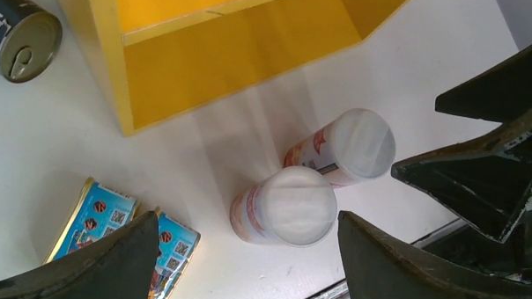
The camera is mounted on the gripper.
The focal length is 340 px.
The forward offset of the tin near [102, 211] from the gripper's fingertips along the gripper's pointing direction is 8.8 cm.
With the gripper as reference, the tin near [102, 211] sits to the left.
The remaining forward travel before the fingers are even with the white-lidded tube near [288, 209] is 7.4 cm.
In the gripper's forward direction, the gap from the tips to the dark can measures 19.7 cm.
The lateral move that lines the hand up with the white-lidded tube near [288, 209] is 3.1 cm to the right.
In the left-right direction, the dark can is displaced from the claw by 19.8 cm to the left.
